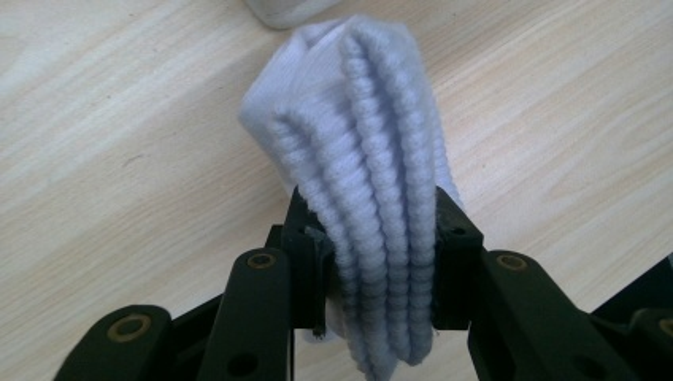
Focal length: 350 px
The distance from the white cloth at (369,167) to the point at (575,91) is 0.15 m.
The picture puts the white cloth at (369,167) at a depth of 0.08 m.
The depth at the point at (276,16) is 0.14 m.
The point at (276,16) lies at a distance from the point at (219,248) of about 0.10 m.
Along the camera's viewing axis, the point at (442,270) is 0.08 m out.
The z-distance from the camera to the point at (561,46) is 0.16 m.
Of the point at (502,310) and the point at (530,81), the camera is farther from the point at (530,81).
The camera sees the point at (575,91) at a depth of 0.17 m.
